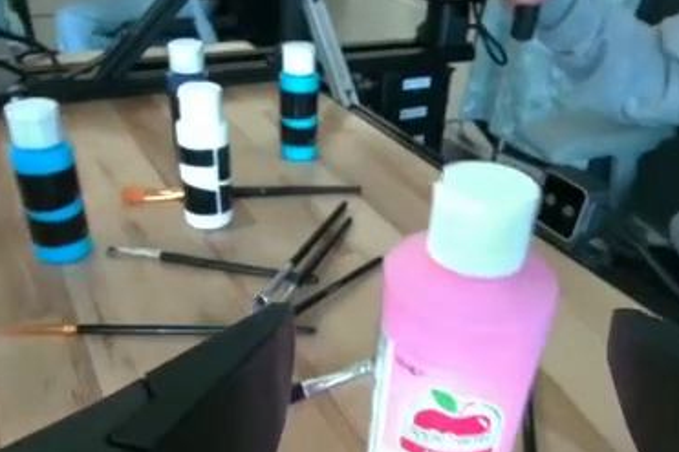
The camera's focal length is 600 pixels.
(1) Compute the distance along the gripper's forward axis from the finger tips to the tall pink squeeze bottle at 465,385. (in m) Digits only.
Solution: 0.040
